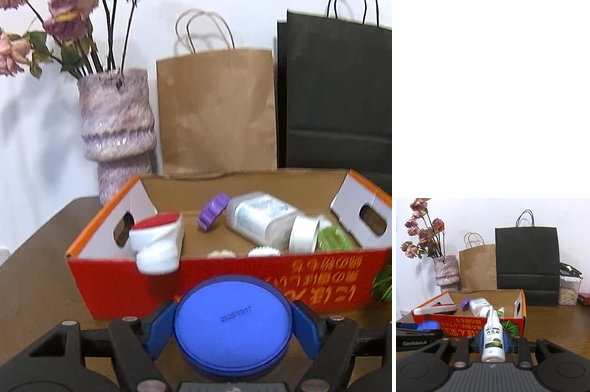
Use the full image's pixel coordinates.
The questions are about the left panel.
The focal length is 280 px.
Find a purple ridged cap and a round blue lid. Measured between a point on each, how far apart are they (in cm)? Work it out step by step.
Purple ridged cap: pixel (212, 213), depth ≈ 34.7 cm
Round blue lid: pixel (232, 326), depth ≈ 13.9 cm
Offset in the image plane ≈ 8.0 cm
Depth offset = 34.7 - 13.9 = 20.8 cm
Distance = √(offset in the image plane² + depth offset²) = √(8.0² + 20.8²) = 22.3 cm
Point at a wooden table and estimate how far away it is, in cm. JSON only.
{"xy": [30, 272], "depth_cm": 29.4}
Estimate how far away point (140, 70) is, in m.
0.371
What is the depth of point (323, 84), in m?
0.360
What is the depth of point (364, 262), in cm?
20.4
